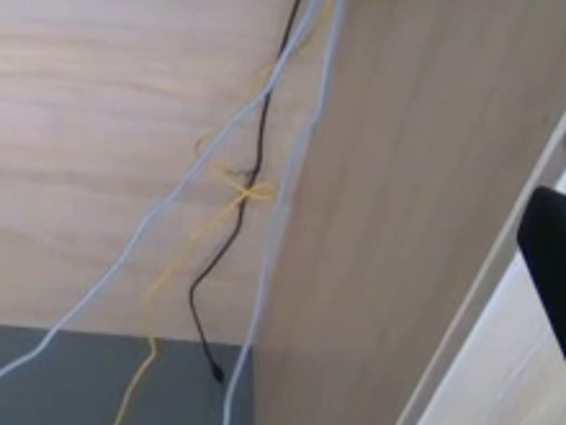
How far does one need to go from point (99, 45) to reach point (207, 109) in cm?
14.7

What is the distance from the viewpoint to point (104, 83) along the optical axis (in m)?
0.983

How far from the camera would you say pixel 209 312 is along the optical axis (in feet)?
4.096

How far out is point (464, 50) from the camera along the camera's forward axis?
60.3 centimetres

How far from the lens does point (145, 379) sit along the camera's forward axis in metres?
1.225

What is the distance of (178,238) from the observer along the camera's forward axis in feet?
3.748

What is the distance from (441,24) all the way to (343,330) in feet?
0.992

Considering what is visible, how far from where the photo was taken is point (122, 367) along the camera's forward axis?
123.4 cm

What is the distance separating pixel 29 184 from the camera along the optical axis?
1.080m

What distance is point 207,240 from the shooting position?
1148mm

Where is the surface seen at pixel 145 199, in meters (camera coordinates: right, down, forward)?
(-0.179, -0.014, 1.106)

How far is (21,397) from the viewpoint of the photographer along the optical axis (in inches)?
46.12

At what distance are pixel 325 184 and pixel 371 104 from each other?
15.2cm

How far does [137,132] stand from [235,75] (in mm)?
142

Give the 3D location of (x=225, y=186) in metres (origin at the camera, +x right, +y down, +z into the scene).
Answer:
(-0.075, -0.030, 1.087)

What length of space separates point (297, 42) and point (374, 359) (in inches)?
14.69

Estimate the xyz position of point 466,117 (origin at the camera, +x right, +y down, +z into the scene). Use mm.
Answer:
(115, -60, 586)
